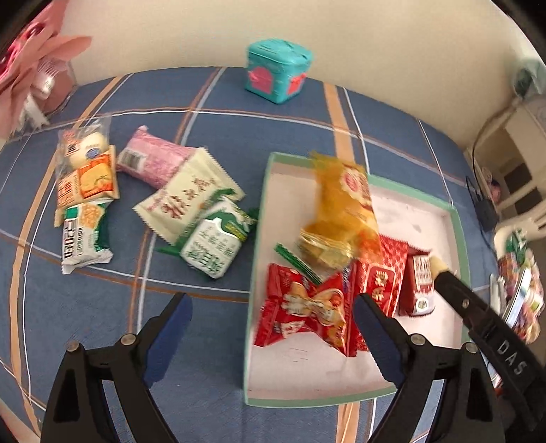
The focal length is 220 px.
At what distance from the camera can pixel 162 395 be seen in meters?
0.13

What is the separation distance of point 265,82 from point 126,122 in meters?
0.21

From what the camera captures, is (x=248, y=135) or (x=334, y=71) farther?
(x=334, y=71)

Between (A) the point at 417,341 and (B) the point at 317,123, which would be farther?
(B) the point at 317,123

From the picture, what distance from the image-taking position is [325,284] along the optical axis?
0.514 feet

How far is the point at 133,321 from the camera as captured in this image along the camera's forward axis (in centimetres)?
15.3

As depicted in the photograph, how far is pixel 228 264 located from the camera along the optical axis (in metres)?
0.18

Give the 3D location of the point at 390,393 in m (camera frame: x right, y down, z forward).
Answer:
(0.113, 0.159, 0.133)

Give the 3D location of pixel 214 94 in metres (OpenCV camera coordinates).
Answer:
(-0.088, -0.195, 0.282)

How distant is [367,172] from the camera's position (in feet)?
0.86

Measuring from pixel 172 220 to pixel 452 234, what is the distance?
1.213ft

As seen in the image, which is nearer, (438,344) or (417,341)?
(417,341)

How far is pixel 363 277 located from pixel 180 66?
1.607 feet

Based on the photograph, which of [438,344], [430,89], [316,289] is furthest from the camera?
[430,89]

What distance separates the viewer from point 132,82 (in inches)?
11.15

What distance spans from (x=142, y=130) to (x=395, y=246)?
307mm

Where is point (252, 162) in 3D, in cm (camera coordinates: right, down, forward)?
(-2.3, -6.7, 23.7)

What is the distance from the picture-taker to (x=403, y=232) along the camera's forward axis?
24.0cm

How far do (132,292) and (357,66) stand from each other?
1.688ft

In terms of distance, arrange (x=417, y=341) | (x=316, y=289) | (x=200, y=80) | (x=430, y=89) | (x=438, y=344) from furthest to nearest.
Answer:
(x=430, y=89), (x=200, y=80), (x=438, y=344), (x=316, y=289), (x=417, y=341)

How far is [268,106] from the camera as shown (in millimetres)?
287

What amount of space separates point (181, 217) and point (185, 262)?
0.04 meters

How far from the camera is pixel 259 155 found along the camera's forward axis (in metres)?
0.24
